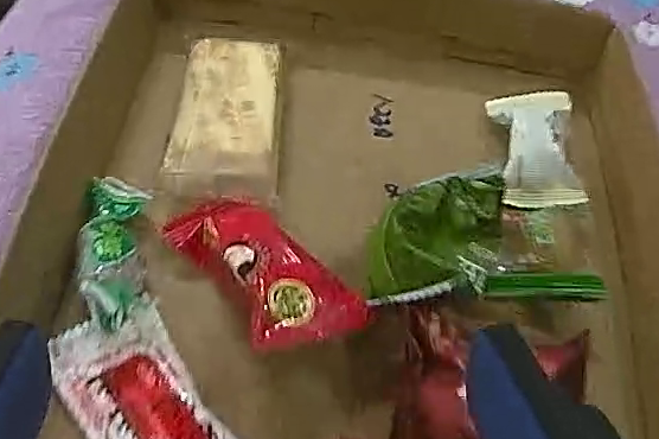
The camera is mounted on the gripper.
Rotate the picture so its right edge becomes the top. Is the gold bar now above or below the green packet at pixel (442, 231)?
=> below
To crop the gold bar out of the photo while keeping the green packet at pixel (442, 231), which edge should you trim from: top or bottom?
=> top
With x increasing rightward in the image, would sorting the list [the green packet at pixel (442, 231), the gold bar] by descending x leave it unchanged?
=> yes
